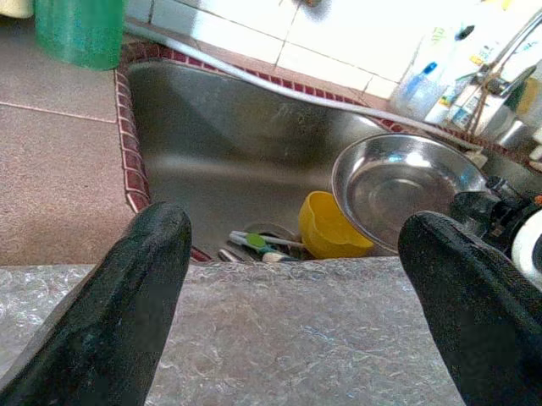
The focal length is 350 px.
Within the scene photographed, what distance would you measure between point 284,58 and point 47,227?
46.1 centimetres

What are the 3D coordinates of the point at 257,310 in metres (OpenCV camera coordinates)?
(-0.007, 0.042, 0.133)

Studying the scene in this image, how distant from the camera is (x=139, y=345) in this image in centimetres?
6.8

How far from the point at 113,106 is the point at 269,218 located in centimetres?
26.3

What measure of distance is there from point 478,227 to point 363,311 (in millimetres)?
213

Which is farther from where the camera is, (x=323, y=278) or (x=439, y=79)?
(x=439, y=79)

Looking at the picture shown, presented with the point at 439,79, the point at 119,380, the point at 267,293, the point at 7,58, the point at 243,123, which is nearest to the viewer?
the point at 119,380

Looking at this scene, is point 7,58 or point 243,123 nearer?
point 7,58

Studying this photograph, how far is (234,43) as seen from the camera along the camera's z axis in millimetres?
481

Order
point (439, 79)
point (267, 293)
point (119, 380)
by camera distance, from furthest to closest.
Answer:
point (439, 79) → point (267, 293) → point (119, 380)

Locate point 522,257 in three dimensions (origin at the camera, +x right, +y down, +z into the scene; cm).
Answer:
(18.5, 4.0, 25.2)

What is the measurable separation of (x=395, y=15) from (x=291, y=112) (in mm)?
253

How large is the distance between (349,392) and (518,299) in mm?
80

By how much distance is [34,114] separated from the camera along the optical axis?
0.203 m

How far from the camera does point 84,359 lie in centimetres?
5.3

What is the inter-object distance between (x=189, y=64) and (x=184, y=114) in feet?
0.198

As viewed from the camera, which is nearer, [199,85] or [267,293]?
[267,293]

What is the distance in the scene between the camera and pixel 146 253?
0.072 m

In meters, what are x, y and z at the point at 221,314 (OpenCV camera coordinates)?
(-0.019, 0.041, 0.126)

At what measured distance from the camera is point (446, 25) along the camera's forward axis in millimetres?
479

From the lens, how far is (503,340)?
0.062 m

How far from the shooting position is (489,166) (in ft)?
2.508

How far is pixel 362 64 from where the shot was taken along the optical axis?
585 millimetres
